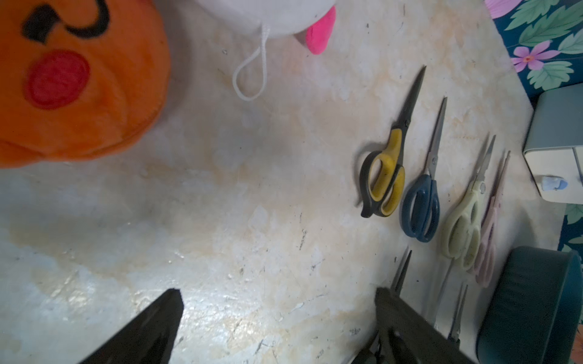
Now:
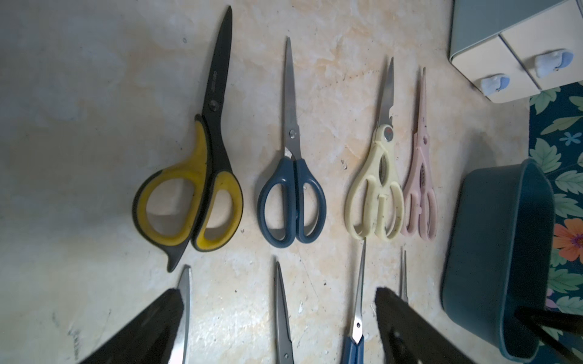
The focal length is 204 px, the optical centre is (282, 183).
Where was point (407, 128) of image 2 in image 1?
[488, 190]
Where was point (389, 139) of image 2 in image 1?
[482, 192]
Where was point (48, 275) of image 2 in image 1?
[307, 188]
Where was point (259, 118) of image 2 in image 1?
[418, 142]
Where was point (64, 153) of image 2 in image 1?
[336, 118]
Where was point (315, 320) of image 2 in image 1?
hidden
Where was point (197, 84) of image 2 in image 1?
[398, 106]
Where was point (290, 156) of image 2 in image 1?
[429, 175]
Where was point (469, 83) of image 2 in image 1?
[531, 176]
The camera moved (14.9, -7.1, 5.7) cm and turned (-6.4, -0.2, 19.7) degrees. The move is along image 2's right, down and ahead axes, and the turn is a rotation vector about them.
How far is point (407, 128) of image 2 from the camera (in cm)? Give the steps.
Match in image 1: (488, 190)
Lens distortion: small
With the camera's turn undone = (488, 190) rotated by (6.4, 0.2, -19.7) degrees = (480, 96)
Shift in x = 480 − 407 = 73 px
Pixels from centre = 480 − 282 = 198 px
Depth = (focal length × move right − pixels from centre × move ahead) / shift = (204 × 14.9 − 198 × 5.7) / 73 = (3039.6 − 1128.6) / 73 = 1911 / 73 = 26.2 cm
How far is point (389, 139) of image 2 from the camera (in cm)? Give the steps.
Match in image 1: (482, 192)
Lens distortion: small
With the camera's turn undone = (482, 192) rotated by (6.4, 0.2, -19.7) degrees = (475, 100)
Shift in x = 475 − 389 = 86 px
Pixels from centre = 475 − 282 = 193 px
Depth = (focal length × move right − pixels from centre × move ahead) / shift = (204 × 14.9 − 193 × 5.7) / 86 = (3039.6 − 1100.1) / 86 = 1939.5 / 86 = 22.6 cm
